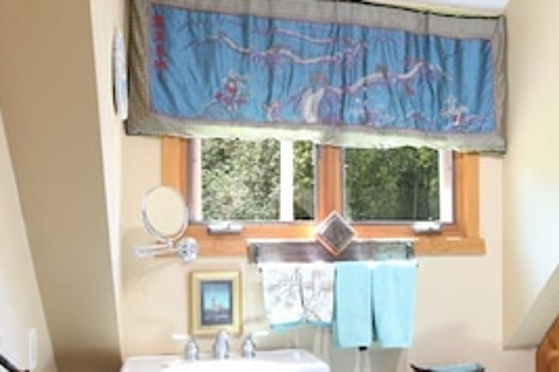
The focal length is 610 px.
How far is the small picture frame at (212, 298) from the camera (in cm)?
234.2
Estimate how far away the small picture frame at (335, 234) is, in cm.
244.9
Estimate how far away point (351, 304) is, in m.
2.37
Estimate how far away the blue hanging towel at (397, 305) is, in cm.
240.6
